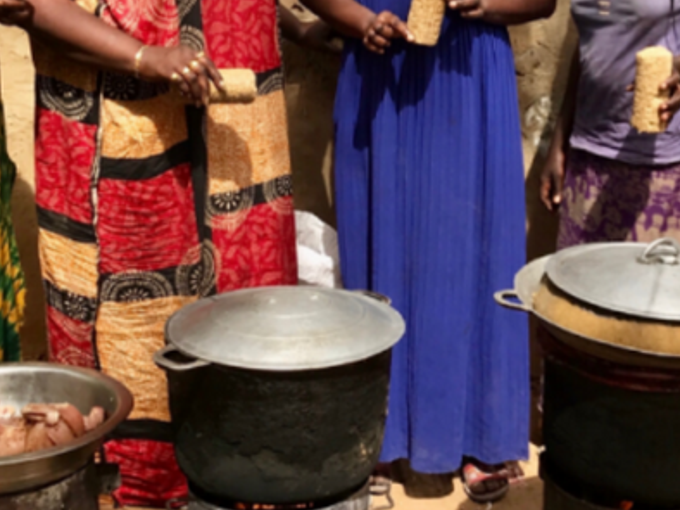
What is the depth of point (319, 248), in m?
3.91
